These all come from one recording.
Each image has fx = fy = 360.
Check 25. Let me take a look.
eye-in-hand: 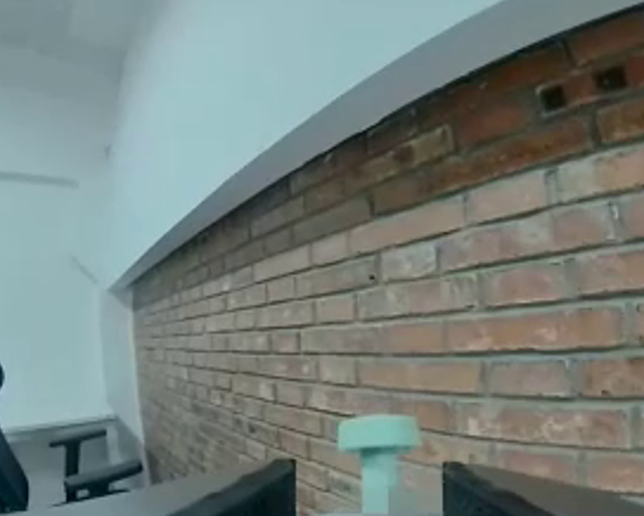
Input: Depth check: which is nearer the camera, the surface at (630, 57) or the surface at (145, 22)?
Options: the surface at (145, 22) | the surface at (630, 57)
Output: the surface at (630, 57)
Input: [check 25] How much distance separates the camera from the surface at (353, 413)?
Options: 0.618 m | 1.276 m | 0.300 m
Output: 0.618 m
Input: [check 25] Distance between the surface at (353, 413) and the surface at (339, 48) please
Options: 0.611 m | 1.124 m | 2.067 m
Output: 0.611 m
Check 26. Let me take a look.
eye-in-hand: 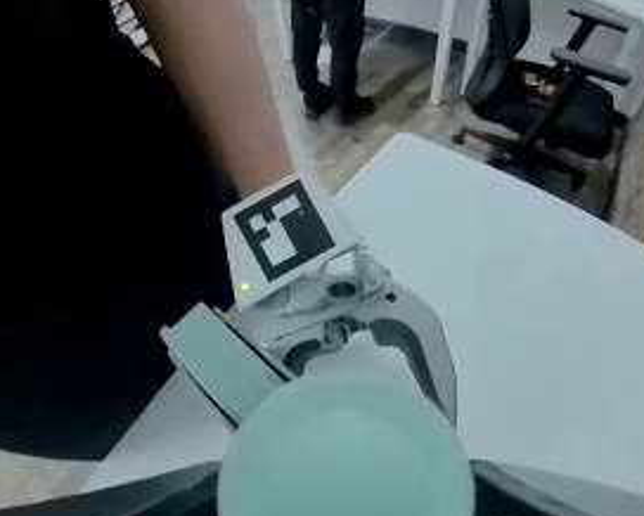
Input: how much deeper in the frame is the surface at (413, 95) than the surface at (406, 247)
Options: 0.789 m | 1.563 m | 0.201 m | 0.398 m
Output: 1.563 m
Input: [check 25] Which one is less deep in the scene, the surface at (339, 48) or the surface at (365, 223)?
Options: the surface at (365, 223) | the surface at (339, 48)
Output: the surface at (339, 48)
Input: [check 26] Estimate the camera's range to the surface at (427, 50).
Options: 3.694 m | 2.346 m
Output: 2.346 m
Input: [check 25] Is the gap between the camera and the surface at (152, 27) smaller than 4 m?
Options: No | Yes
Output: Yes
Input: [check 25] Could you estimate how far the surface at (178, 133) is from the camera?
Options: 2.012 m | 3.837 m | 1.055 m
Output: 1.055 m
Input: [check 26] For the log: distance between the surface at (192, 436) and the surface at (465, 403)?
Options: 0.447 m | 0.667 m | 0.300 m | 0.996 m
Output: 0.300 m
